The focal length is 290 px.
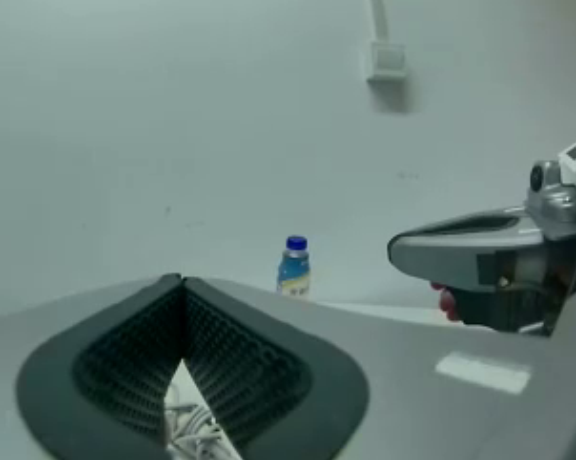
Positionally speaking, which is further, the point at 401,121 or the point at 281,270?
the point at 401,121

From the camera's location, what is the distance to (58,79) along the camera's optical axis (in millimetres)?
552

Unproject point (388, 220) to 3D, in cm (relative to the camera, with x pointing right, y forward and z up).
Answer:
(25.6, 78.6, 1.8)

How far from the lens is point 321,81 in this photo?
0.672 metres

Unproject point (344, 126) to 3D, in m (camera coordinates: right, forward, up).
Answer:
(0.148, 0.709, 0.244)

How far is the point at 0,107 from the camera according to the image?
53.6 centimetres

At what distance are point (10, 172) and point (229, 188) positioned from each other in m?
0.694

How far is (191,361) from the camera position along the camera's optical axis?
4.35 inches

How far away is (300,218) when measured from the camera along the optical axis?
2.458 feet

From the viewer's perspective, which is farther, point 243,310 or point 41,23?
point 41,23

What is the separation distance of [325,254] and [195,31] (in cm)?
66.5

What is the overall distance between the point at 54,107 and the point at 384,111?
0.911 m

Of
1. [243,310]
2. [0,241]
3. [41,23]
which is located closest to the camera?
[243,310]

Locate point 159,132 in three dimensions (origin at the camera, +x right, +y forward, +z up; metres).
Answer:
(-0.314, 0.641, 0.236)

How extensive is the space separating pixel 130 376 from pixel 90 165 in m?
0.758

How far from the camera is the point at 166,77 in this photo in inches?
23.90

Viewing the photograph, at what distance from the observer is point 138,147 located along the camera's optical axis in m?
0.643

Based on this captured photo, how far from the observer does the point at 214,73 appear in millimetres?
624

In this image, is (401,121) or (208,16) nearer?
(208,16)

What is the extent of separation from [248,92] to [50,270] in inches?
30.93

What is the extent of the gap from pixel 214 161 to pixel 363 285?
504mm

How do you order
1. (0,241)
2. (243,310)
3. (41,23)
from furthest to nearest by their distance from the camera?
(0,241) → (41,23) → (243,310)

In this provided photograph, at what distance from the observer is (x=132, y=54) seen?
0.574m
